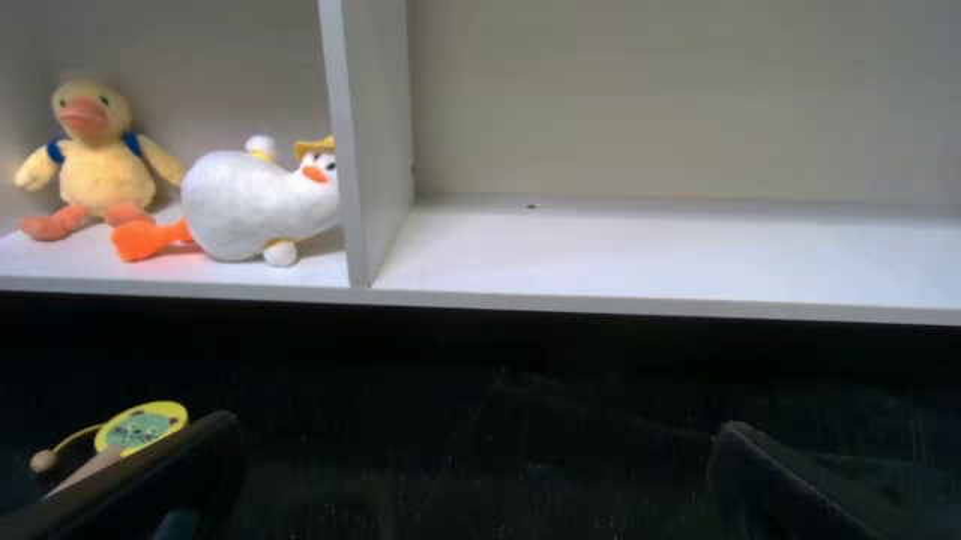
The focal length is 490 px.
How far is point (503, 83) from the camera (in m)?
0.452
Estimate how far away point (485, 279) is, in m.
0.341
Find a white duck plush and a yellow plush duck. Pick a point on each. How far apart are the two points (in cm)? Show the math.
White duck plush: pixel (259, 207), depth ≈ 34.1 cm
Yellow plush duck: pixel (101, 156), depth ≈ 38.9 cm
Offset across the image ≈ 15.6 cm
Depth offset = 38.9 - 34.1 = 4.8 cm
Total distance = √(offset across the image² + depth offset²) = √(15.6² + 4.8²) = 16.3 cm
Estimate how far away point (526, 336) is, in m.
0.425
